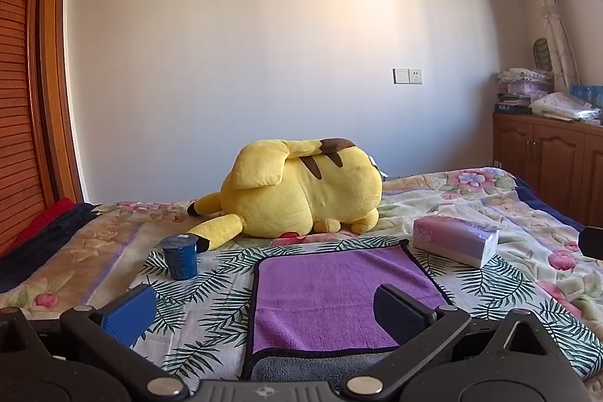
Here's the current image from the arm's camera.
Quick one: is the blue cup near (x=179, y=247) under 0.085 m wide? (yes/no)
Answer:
yes
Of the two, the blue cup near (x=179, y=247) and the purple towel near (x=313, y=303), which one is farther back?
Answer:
blue cup
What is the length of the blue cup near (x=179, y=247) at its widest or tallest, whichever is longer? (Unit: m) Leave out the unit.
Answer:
0.076
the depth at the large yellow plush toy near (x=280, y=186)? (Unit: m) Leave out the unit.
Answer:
0.718
